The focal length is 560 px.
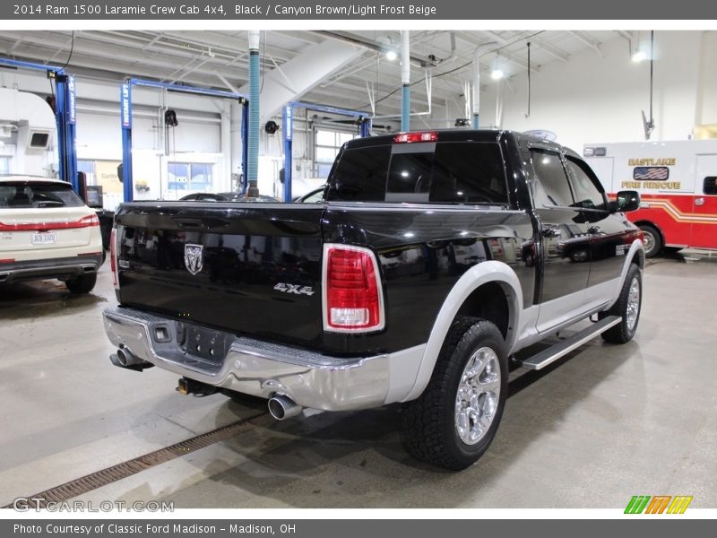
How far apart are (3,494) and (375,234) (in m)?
2.07

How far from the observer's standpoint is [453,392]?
253cm

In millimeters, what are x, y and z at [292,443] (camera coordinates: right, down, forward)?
(-361, 955, 3090)

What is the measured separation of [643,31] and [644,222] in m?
10.8

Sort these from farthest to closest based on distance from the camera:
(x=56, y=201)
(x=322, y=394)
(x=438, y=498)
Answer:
(x=56, y=201) > (x=438, y=498) > (x=322, y=394)

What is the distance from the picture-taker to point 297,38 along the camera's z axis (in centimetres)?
1534

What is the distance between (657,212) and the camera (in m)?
11.6

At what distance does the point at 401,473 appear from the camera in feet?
9.01

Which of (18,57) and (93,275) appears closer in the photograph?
(93,275)

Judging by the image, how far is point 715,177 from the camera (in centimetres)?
1070

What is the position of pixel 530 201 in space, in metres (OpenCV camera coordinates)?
(1.01, -0.40, 3.33)

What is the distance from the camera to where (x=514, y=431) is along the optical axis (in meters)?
3.26

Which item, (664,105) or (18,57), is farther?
(664,105)

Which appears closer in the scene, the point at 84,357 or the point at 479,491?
the point at 479,491

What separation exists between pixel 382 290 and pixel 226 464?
1.36 meters

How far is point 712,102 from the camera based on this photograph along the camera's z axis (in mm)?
18188

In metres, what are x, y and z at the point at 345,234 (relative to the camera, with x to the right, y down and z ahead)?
(-0.05, -0.13, 2.11)

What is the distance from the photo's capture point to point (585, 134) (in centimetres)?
2097

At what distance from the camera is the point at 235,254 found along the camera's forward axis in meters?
2.44

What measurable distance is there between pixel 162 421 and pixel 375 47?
10403mm

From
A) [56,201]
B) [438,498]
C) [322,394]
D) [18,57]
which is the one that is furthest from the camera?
[18,57]

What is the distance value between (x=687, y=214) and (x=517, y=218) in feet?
32.5

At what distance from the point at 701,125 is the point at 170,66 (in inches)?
659
